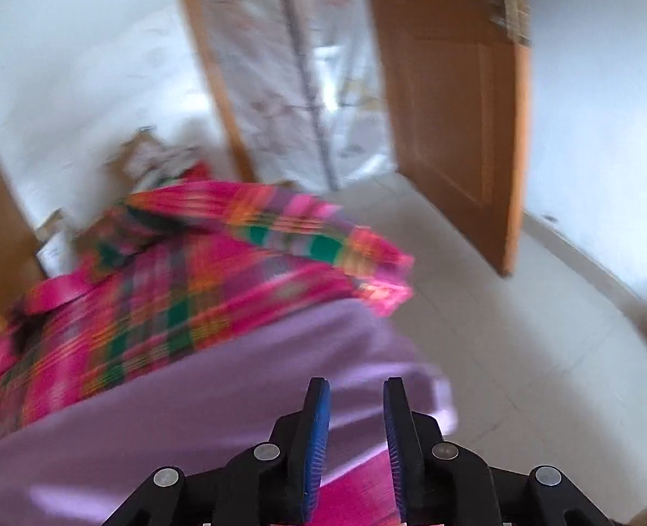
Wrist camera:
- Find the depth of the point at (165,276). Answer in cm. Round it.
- 35 centimetres
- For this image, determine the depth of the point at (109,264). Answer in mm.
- 377 millimetres
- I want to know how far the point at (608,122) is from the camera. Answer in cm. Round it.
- 67 centimetres
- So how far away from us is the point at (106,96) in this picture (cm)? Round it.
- 97 centimetres
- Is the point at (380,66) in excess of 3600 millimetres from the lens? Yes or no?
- No
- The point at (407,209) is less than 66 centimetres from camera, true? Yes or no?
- No
